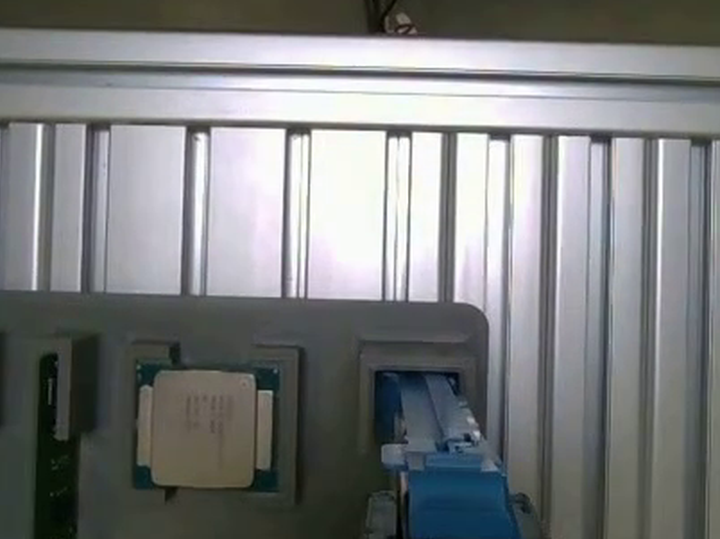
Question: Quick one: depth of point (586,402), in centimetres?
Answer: 27.3cm

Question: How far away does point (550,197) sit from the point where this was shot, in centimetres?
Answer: 27.4cm

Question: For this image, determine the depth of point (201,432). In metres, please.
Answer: 0.255m

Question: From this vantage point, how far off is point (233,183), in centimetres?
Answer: 27.8cm

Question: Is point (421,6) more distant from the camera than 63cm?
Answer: yes

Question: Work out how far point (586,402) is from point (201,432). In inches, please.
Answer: 5.7in

